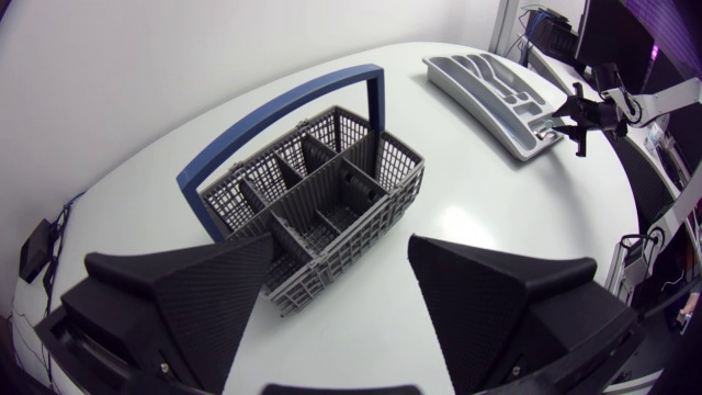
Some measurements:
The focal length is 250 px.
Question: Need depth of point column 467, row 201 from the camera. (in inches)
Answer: 14.3 inches

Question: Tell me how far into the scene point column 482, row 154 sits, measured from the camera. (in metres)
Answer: 0.425 metres

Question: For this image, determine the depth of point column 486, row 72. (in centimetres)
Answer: 59.0 centimetres

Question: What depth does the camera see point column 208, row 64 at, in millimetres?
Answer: 491 millimetres

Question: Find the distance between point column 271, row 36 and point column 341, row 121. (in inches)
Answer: 15.1 inches

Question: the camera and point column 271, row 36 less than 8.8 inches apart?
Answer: no

